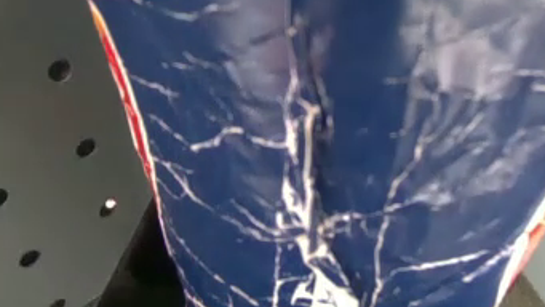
* **farther object (the surface at x=45, y=298 | the surface at x=27, y=26):** The surface at x=45, y=298
* **far object the surface at x=56, y=248 vs the surface at x=59, y=72:** The surface at x=56, y=248
* **the surface at x=64, y=152 depth (from camera):** 5 inches
* **distance from camera to the surface at x=72, y=147:** 5 inches
* **viewer distance to the surface at x=5, y=11:** 4 inches
* **3D dist the surface at x=5, y=11 to the surface at x=56, y=248:** 3 inches
